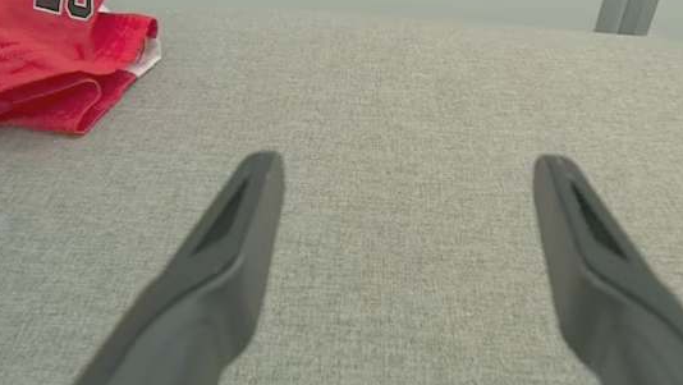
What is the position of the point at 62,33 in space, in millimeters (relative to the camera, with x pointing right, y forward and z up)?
(-138, 311, 79)

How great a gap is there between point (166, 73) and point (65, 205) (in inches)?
4.55

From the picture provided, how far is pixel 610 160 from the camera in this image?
30.4cm

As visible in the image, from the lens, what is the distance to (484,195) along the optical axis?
280mm

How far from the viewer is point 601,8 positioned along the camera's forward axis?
74.0 centimetres

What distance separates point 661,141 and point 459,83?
0.115m

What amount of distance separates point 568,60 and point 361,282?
24.5cm

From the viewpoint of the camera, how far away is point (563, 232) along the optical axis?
0.091 meters

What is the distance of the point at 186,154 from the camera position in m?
0.298

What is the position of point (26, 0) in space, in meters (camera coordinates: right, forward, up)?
(-0.144, 0.287, 0.088)

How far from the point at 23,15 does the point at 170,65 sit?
0.092 metres

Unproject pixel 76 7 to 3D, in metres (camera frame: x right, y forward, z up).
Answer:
(-0.133, 0.314, 0.093)

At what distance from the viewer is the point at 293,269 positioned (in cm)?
24.5

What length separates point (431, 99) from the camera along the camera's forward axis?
1.131ft

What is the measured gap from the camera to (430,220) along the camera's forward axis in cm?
26.6

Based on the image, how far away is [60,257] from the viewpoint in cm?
24.8

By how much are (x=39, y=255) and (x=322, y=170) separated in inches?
4.73
